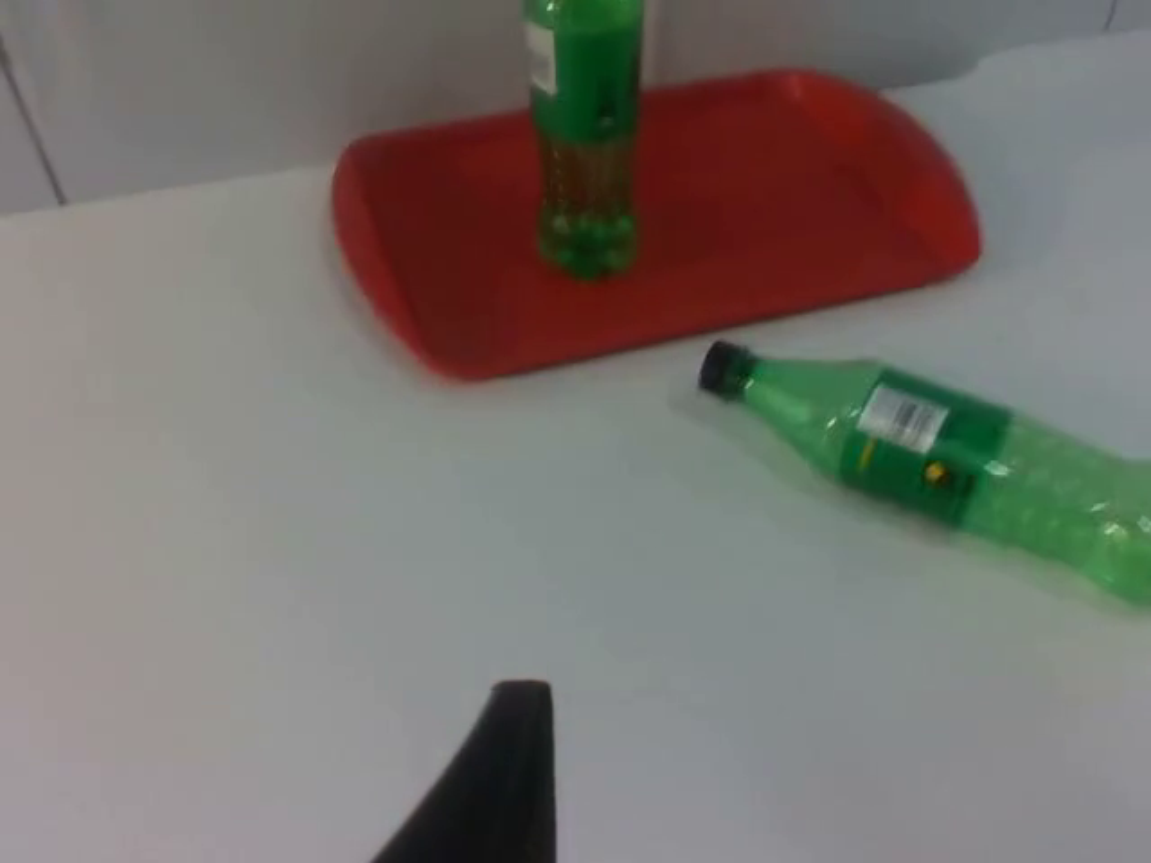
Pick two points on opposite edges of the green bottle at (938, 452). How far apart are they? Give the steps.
Physical size ≈ 5.7 cm
Edge pixels: (916, 509), (963, 394)
Size in pixels = √((963 - 916)² + (509 - 394)²) = 124 px
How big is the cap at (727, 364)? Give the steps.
Physical size ≈ 2.6 cm
Edge pixels: (716, 395), (735, 346)
Size in pixels = √((735 - 716)² + (395 - 346)²) = 53 px
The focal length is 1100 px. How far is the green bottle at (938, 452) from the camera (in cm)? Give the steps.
Distance from the camera = focal length × physical size / size in pixels = 1100 × 5.7 / 124 = 50.6 cm
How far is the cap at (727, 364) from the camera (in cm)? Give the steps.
Distance from the camera = focal length × physical size / size in pixels = 1100 × 2.6 / 53 = 54.0 cm
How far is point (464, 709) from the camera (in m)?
0.460
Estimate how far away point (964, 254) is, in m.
0.666
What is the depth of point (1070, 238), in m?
0.700
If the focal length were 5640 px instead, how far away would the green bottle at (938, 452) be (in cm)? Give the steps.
Distance from the camera = focal length × physical size / size in pixels = 5640 × 5.7 / 124 = 259.3 cm
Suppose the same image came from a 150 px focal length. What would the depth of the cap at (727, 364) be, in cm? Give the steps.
Distance from the camera = focal length × physical size / size in pixels = 150 × 2.6 / 53 = 7.4 cm
